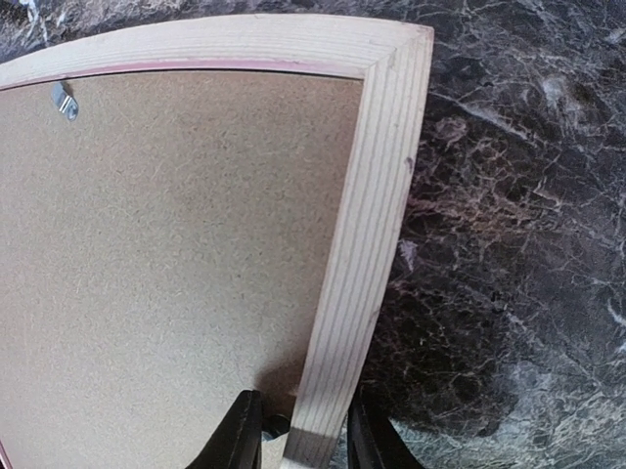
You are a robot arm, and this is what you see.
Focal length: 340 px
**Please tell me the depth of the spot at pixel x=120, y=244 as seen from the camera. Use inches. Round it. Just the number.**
4

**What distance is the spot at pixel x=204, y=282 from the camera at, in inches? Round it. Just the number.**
4

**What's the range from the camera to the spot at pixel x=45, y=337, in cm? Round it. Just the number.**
13

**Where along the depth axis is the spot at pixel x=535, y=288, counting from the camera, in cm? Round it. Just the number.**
8

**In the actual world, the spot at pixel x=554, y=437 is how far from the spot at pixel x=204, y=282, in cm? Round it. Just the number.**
13

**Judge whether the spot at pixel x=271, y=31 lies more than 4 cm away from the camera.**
Yes

